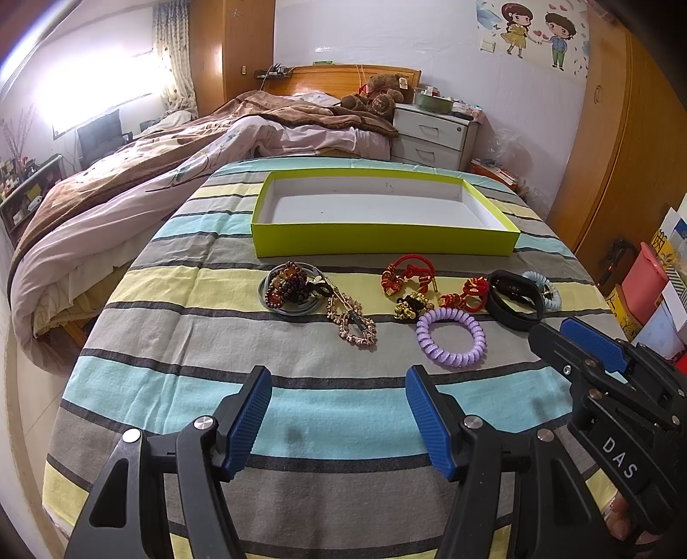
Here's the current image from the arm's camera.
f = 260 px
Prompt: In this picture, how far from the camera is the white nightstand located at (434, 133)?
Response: 1.057 m.

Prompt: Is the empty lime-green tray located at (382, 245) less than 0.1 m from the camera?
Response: No.

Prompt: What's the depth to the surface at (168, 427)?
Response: 0.118 m.

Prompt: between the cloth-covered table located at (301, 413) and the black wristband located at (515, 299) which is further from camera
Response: The black wristband.

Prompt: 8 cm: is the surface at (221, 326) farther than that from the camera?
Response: Yes.

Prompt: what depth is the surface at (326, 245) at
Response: 0.226 m.

